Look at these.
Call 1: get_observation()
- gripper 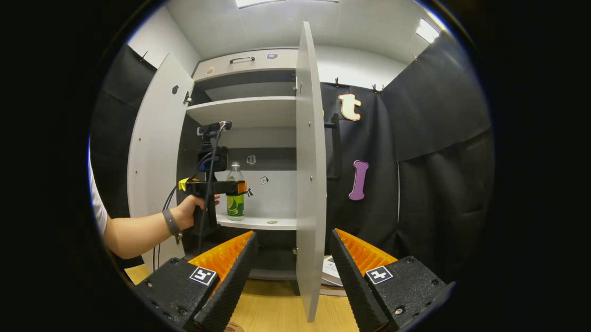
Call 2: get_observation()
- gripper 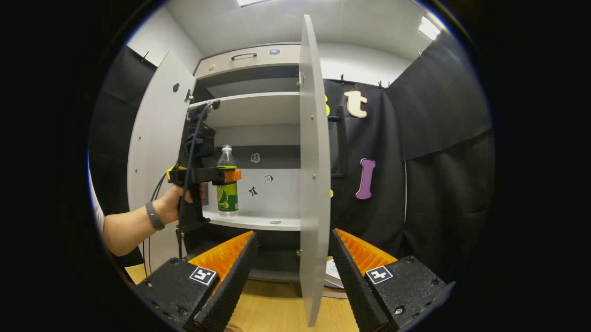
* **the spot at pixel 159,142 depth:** 14.0 in
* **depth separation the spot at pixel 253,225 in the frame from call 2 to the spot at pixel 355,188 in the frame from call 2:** 21.7 in
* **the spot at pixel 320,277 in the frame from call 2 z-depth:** 6.2 in
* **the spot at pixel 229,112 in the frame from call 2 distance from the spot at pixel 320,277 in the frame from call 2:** 25.5 in
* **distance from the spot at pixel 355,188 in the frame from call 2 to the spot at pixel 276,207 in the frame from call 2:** 21.1 in
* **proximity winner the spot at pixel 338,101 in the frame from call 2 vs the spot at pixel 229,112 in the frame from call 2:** the spot at pixel 229,112 in the frame from call 2
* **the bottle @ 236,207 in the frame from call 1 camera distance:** 21.2 in
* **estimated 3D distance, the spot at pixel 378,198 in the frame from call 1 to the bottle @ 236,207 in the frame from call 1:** 36.9 in
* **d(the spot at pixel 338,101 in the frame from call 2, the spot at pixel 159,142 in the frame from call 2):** 42.2 in
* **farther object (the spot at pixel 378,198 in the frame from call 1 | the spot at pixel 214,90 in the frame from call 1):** the spot at pixel 378,198 in the frame from call 1
